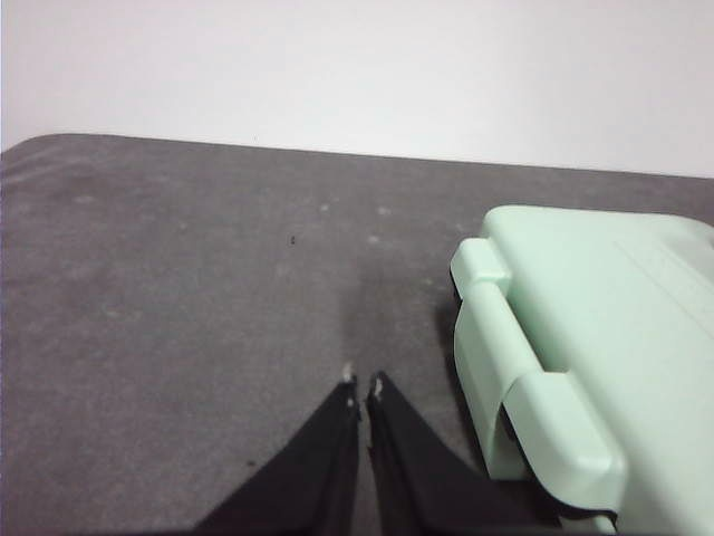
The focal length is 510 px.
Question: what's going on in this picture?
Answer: a dark gripper with its tips close together is over a mostly bare dark grey surface, with a glossy pale green object off to the right.

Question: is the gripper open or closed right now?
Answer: almost fully closed

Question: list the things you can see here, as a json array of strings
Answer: ["pale green plastic object with a handle-like part", "dark grey surface", "gripper fingers", "plain white background"]

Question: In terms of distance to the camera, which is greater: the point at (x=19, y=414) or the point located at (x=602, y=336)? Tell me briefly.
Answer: That's the point at (x=19, y=414).

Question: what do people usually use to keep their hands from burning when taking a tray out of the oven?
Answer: oven mitts

